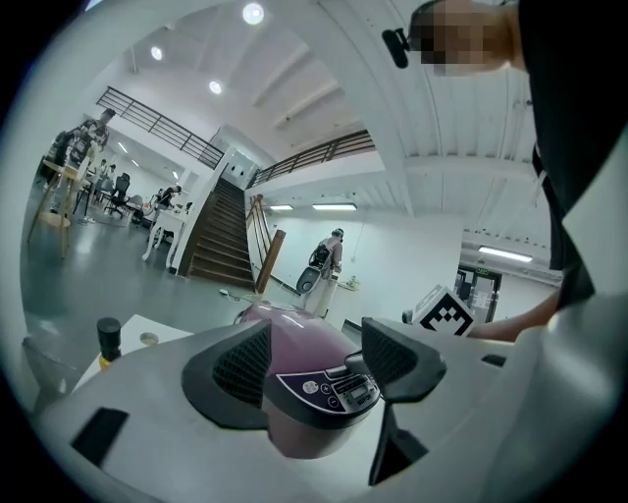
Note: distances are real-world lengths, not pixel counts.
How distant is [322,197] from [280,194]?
1241 millimetres

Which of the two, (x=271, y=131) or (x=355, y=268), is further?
(x=271, y=131)

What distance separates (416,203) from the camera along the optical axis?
2386 millimetres

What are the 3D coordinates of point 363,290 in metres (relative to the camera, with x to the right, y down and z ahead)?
(0.895, 0.795, 2.748)

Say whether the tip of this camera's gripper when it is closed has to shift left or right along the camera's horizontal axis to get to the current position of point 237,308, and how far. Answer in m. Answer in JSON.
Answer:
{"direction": "left", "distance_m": 1.028}

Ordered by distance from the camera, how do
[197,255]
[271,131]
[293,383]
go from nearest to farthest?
[293,383] → [197,255] → [271,131]

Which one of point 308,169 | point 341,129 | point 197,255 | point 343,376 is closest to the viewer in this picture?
point 343,376

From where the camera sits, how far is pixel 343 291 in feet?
6.66

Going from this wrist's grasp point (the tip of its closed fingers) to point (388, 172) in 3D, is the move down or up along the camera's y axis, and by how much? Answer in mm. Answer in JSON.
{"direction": "up", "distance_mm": 1075}

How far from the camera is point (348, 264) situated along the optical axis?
10.197 feet

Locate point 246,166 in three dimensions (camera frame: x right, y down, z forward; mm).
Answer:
(-3623, -4260, 6592)

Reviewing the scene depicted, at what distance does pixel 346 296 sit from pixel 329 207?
1984mm

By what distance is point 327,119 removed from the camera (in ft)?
14.88

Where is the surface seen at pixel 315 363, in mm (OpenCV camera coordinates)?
(-3, 176, 196)

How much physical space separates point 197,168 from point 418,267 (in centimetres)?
694.6

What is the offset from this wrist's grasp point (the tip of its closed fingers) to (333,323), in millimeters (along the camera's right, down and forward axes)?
(218, 1016, 1880)

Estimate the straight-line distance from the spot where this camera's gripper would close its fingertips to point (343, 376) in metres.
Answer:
0.17

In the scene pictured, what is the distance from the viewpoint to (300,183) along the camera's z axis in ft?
9.61

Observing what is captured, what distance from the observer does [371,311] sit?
2525 millimetres

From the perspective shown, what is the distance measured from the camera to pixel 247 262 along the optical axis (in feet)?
9.72

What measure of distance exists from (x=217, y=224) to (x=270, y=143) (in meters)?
5.05

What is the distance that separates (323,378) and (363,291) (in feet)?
9.16

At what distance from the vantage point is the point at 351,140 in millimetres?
2627

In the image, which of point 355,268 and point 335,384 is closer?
point 335,384

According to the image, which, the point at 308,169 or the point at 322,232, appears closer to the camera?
the point at 308,169

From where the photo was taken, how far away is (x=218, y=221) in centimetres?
311.1

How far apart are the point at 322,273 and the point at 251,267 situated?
1.65 m
